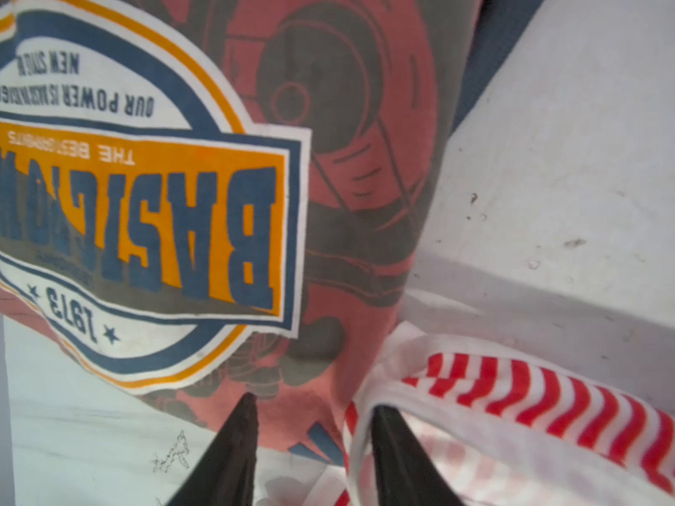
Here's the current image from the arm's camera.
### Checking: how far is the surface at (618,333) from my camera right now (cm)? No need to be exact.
Around 11 centimeters.

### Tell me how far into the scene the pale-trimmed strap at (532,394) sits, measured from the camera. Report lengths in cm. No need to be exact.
Around 10 centimeters.

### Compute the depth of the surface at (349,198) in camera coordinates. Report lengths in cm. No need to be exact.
Around 8 centimeters.

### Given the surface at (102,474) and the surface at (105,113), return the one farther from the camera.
The surface at (102,474).

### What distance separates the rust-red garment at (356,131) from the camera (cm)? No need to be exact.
Around 7 centimeters.

